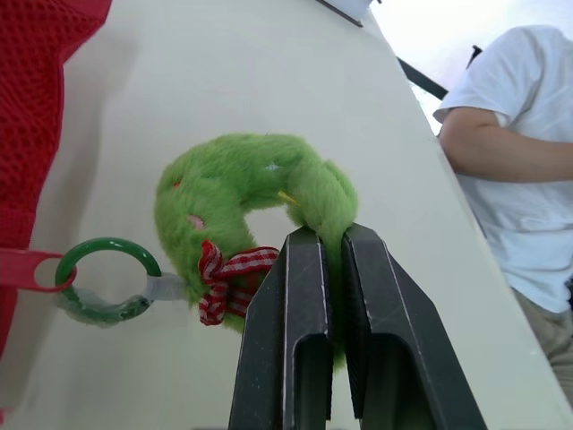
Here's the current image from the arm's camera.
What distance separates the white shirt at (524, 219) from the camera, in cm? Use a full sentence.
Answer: The range from the camera to the white shirt at (524, 219) is 72.2 centimetres.
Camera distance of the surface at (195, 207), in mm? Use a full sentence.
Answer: The surface at (195, 207) appears at a camera distance of 97 millimetres.
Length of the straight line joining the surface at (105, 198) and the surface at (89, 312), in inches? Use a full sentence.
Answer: The estimated distance from the surface at (89, 312) to the surface at (105, 198) is 2.0 inches.
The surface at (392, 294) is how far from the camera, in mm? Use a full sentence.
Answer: The surface at (392, 294) appears at a camera distance of 65 millimetres.
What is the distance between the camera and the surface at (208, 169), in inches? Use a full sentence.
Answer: The camera sees the surface at (208, 169) at a depth of 4.1 inches.
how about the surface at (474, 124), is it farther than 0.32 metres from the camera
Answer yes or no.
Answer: Yes.
